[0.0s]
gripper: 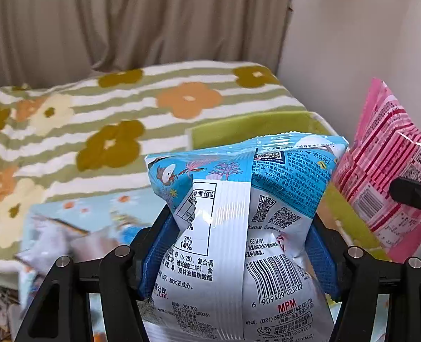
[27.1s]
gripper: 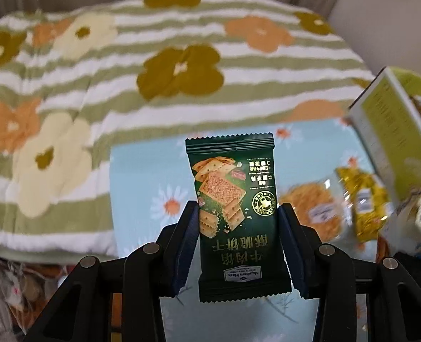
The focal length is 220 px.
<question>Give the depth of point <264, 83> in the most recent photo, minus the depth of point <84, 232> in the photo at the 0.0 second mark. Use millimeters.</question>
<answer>282 millimeters.</answer>
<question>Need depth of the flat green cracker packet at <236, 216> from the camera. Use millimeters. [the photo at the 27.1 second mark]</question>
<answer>121 millimeters.</answer>
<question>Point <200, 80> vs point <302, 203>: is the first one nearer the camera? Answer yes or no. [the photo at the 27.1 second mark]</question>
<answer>No.</answer>
